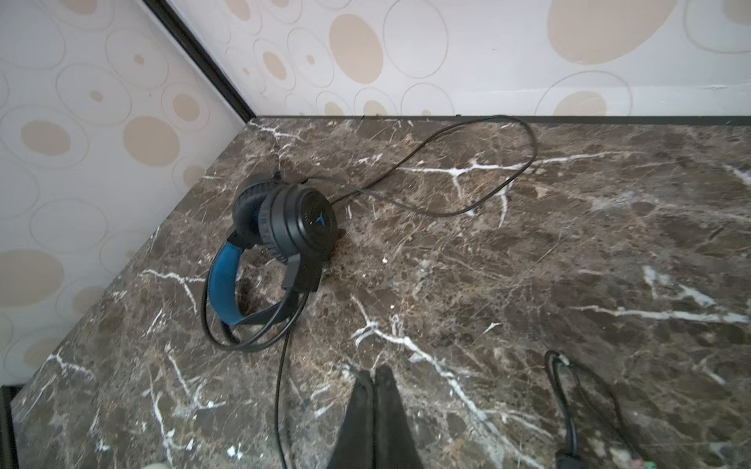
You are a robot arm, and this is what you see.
what's the side-to-side gap from the fingers to the black ear cushion seen at (246,207)
[A] 16.4cm left
[B] 16.4cm right
A
Forward distance along the approach axis, fingertips to the black ear cushion seen at (246,207)?
[A] 55.1cm
[B] 116.2cm
[C] 26.1cm
[D] 245.0cm
C
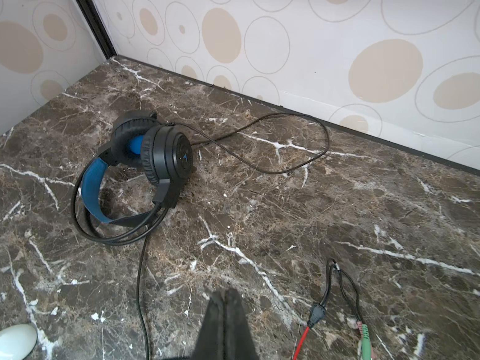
what's the side-to-side gap from the fingers to the black ear cushion seen at (148,139)
[A] 11.4cm left
[B] 11.4cm right
A
Forward distance along the approach axis, fingertips to the white spoon?
[A] 12.6cm
[B] 8.8cm
B
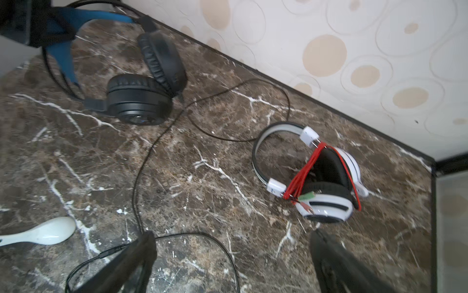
what's the side-to-side gap from the fingers to the white spoon
[A] 32.3cm left
[B] 32.3cm right
A
Forward distance along the approach axis, fingertips to the black headphones seen at (139,101)?
[A] 9.3cm
[B] 17.7cm
B
